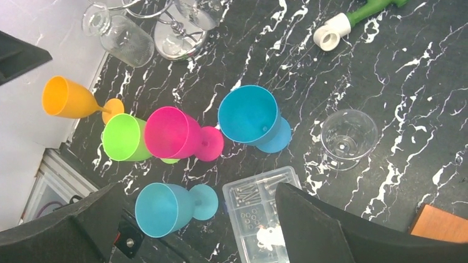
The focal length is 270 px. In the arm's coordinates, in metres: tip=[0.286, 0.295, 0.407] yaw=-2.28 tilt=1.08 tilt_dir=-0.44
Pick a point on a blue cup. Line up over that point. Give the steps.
Blue cup: at (170, 205)
Going straight down, the gripper lands at: (294, 190)
Offset right in the picture ≈ -0.202 m
Offset up in the picture ≈ -0.024 m
Picture right, in the arm's axes = (cos(yaw), sin(yaw)) = (cos(-2.28), sin(-2.28)) = (-0.651, -0.759)
Picture up, in the arm's axes = (-sin(yaw), cos(yaw)) = (0.759, -0.651)
Move = offset right × picture right + offset up × picture up = -0.202 × (-0.651, -0.759) + (-0.024) × (0.759, -0.651) = (0.113, 0.169) m
Goal = tip + move = (0.286, 0.295) + (0.113, 0.169) = (0.399, 0.464) m
Length of the move = √(0.113² + 0.169²) = 0.203 m
Lined up to begin with (within 0.02 m)? 0.203 ≥ 0.02, so no
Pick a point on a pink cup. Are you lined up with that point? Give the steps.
Pink cup: at (170, 140)
Going straight down, the gripper lands at: (294, 190)
Offset right in the picture ≈ -0.198 m
Offset up in the picture ≈ 0.092 m
Picture right, in the arm's axes = (cos(yaw), sin(yaw)) = (cos(-2.28), sin(-2.28)) = (-0.651, -0.759)
Picture up, in the arm's axes = (-sin(yaw), cos(yaw)) = (0.759, -0.651)
Move = offset right × picture right + offset up × picture up = -0.198 × (-0.651, -0.759) + 0.092 × (0.759, -0.651) = (0.199, 0.090) m
Goal = tip + move = (0.286, 0.295) + (0.199, 0.090) = (0.485, 0.385) m
Length of the move = √(0.199² + 0.090²) = 0.218 m
Lined up (within 0.02 m)? 0.218 ≥ 0.02, so no
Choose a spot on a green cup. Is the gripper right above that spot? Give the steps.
Green cup: at (123, 142)
Going straight down, the gripper lands at: (294, 190)
Offset right in the picture ≈ -0.280 m
Offset up in the picture ≈ 0.092 m
Picture right, in the arm's axes = (cos(yaw), sin(yaw)) = (cos(-2.28), sin(-2.28)) = (-0.651, -0.759)
Picture up, in the arm's axes = (-sin(yaw), cos(yaw)) = (0.759, -0.651)
Move = offset right × picture right + offset up × picture up = -0.280 × (-0.651, -0.759) + 0.092 × (0.759, -0.651) = (0.252, 0.153) m
Goal = tip + move = (0.286, 0.295) + (0.252, 0.153) = (0.538, 0.448) m
Length of the move = √(0.252² + 0.153²) = 0.295 m
Lined up (within 0.02 m)? 0.295 ≥ 0.02, so no
